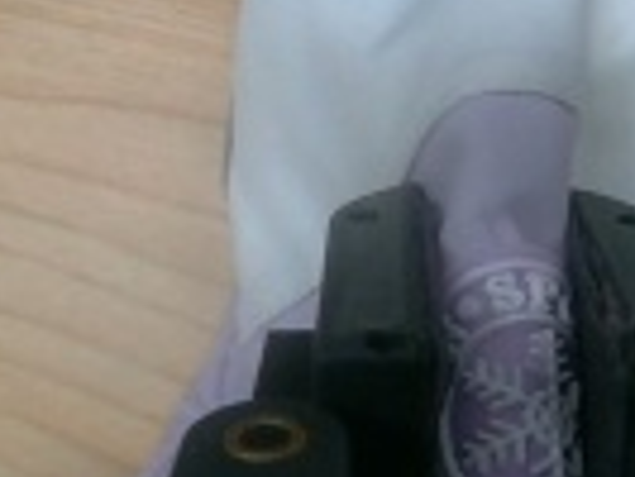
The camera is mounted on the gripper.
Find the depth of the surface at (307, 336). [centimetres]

9.1

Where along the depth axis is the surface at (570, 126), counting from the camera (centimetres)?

10.7

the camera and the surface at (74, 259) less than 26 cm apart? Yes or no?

Yes.

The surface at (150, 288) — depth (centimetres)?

15.6

